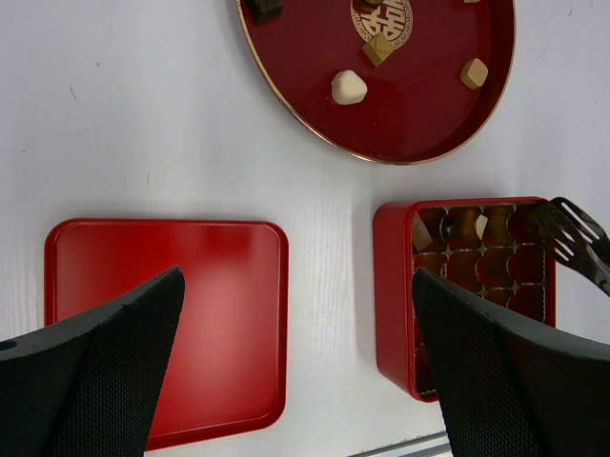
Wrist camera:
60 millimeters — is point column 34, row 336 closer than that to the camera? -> No.
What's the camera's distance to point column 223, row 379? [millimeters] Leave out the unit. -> 325
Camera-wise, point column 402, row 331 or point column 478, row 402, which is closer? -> point column 478, row 402
